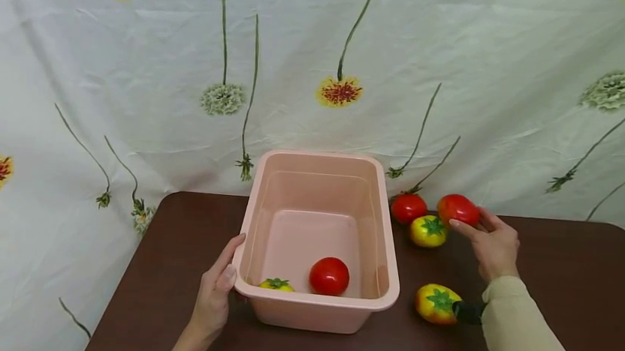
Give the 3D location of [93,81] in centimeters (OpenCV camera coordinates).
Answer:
(-34.6, -16.5, 53.4)

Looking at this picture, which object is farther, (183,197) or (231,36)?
(183,197)

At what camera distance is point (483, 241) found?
24.38 inches

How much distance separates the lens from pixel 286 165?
0.738 m

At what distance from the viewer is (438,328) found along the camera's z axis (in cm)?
65.7

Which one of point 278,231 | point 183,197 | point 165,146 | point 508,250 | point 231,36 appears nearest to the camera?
point 231,36

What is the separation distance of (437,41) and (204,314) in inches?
20.63

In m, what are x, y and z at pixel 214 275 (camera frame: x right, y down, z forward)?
(-0.139, 0.157, 0.513)

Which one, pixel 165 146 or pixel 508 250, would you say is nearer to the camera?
pixel 508 250

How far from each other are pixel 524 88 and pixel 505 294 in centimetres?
32.0

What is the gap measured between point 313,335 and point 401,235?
0.952 ft

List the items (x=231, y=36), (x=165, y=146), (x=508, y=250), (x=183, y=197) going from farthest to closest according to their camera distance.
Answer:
(x=183, y=197)
(x=165, y=146)
(x=508, y=250)
(x=231, y=36)

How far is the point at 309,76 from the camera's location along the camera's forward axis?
57.7 centimetres

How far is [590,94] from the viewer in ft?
2.007

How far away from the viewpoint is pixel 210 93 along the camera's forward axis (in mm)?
578

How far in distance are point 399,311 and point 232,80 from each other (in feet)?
1.765

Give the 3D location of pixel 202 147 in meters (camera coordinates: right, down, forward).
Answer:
(-0.217, -0.062, 0.693)

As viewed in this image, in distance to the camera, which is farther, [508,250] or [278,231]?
[278,231]

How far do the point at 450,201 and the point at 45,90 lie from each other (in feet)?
2.260

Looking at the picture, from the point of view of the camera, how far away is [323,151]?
0.702m

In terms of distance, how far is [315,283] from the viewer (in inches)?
25.01

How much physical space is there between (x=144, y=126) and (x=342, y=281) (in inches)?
18.00

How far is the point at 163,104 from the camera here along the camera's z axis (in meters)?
0.575
